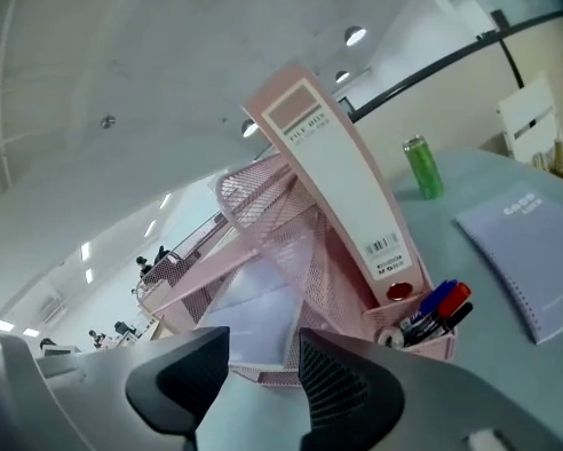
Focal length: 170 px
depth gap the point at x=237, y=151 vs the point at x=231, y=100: 1274mm
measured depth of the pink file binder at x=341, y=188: 138mm
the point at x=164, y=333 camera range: 1193mm
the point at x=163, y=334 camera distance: 1173mm
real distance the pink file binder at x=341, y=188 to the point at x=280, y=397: 322mm
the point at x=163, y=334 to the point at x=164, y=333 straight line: 19mm
